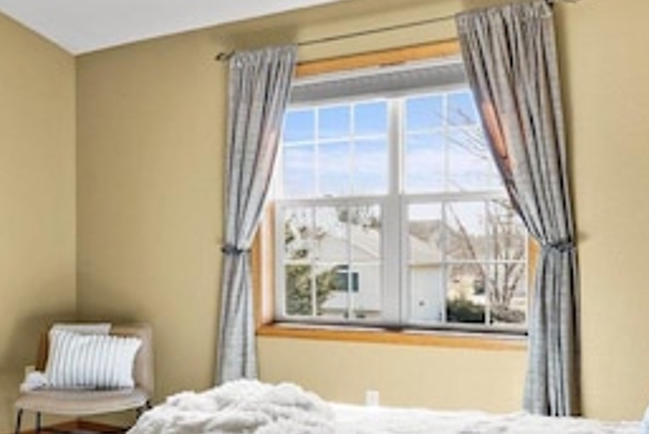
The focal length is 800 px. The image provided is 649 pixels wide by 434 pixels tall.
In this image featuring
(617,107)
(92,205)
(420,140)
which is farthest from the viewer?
(92,205)

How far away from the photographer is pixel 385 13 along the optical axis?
415 cm

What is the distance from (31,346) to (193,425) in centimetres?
332

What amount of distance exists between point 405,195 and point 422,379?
3.14ft

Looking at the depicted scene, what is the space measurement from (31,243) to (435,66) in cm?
266

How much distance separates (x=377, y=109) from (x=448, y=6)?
0.66 m

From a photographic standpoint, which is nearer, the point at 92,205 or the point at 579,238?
the point at 579,238

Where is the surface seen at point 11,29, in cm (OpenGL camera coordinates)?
(-189, 113, -482)

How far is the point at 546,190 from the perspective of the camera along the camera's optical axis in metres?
3.65

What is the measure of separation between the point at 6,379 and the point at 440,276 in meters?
2.66

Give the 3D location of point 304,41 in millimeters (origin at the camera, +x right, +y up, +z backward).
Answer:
(-114, 944, -4388)

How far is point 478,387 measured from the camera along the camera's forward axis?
3833 millimetres

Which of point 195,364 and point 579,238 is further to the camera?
point 195,364

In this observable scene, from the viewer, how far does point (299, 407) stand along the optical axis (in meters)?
2.12

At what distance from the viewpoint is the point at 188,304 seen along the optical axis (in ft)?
15.3

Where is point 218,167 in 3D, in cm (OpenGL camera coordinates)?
(-61, 28, -460)

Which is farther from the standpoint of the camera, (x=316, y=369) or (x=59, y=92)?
(x=59, y=92)

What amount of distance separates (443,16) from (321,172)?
3.50 ft

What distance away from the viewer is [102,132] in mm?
5070

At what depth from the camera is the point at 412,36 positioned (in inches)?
161

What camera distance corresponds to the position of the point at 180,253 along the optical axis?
471 centimetres

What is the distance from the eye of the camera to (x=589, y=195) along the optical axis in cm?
363

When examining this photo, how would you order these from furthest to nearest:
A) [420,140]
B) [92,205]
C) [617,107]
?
[92,205], [420,140], [617,107]
